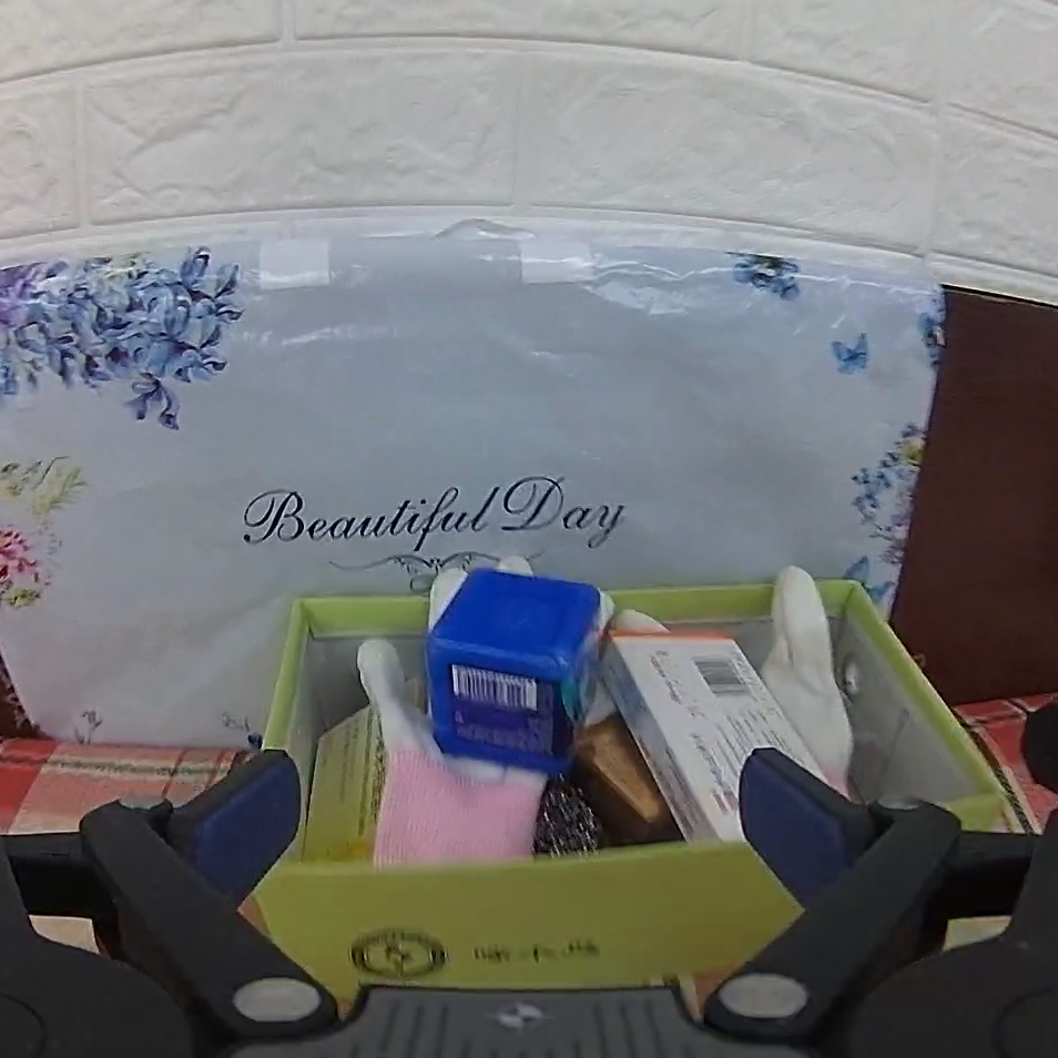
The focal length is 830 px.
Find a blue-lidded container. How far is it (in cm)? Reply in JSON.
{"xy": [514, 647], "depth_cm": 28.3}
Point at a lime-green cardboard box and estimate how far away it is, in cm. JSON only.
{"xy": [661, 912], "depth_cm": 27.0}
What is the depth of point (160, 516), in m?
0.35
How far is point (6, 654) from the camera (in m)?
0.38
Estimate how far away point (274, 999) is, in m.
0.06
